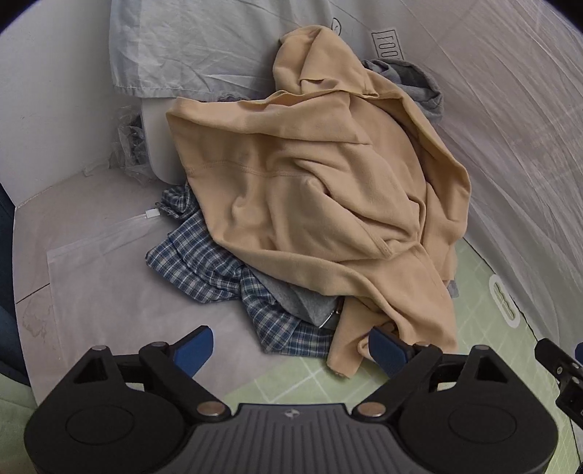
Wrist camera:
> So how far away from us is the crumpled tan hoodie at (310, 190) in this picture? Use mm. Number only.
205
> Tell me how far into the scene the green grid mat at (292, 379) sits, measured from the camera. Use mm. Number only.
228
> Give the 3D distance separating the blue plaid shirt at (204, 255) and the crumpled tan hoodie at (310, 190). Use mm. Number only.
110
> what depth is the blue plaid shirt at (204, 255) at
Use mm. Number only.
237
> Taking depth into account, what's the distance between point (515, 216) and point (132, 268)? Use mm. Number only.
517
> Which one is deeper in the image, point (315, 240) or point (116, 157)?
point (116, 157)
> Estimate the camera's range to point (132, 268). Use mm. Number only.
239
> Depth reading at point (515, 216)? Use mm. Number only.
309
